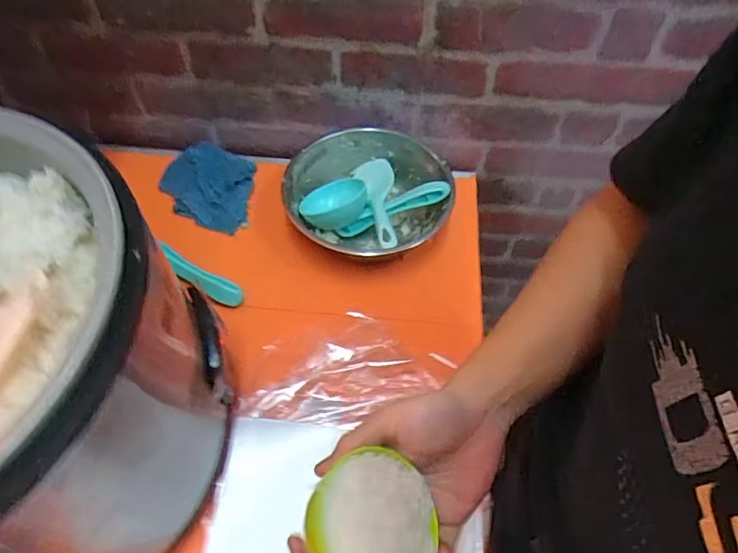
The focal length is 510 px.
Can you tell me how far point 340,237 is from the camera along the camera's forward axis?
73.6cm

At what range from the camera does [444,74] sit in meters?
0.719

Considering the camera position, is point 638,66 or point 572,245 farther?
point 638,66

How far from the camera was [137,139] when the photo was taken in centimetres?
85.8

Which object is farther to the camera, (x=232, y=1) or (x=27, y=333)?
(x=232, y=1)

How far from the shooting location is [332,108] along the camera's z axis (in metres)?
0.778

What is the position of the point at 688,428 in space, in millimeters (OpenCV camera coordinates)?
(138, 65, 221)

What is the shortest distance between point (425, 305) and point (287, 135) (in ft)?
1.186

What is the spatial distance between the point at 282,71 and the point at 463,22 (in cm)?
26.0

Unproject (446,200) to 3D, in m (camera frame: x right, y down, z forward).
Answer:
(0.107, -0.105, 0.707)

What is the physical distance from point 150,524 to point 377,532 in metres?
0.276

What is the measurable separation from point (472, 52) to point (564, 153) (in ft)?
0.795

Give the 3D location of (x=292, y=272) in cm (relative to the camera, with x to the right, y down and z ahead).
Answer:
(-10.7, -0.6, 71.5)

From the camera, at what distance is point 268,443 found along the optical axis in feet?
1.895

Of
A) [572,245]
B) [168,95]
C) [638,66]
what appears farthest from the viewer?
[168,95]

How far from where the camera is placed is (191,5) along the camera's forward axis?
2.177 feet

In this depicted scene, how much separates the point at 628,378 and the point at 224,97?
0.683 metres

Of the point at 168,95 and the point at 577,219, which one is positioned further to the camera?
the point at 168,95

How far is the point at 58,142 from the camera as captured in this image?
0.393m

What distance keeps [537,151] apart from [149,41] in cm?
60.0

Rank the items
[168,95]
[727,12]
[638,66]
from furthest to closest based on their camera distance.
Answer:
[168,95]
[638,66]
[727,12]

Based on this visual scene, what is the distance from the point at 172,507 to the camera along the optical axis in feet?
1.630

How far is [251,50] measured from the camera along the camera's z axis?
712mm
